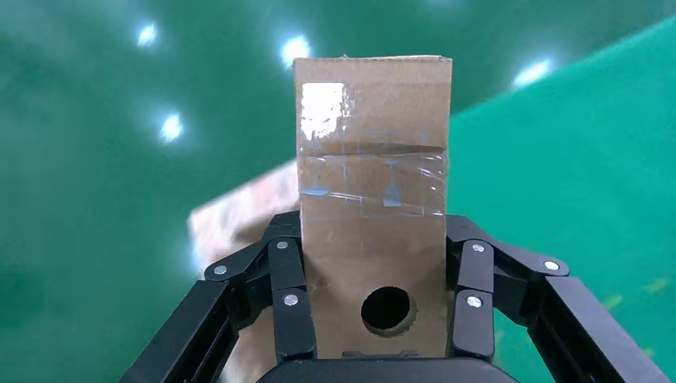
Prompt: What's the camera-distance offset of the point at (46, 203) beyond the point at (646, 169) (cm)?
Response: 25.8

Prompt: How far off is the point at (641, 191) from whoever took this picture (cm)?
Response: 52.3

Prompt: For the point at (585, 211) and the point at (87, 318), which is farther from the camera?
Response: point at (87, 318)

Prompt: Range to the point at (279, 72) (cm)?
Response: 69.8

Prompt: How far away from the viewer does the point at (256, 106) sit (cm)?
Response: 69.9

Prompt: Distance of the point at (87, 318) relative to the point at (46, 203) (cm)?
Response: 28.7

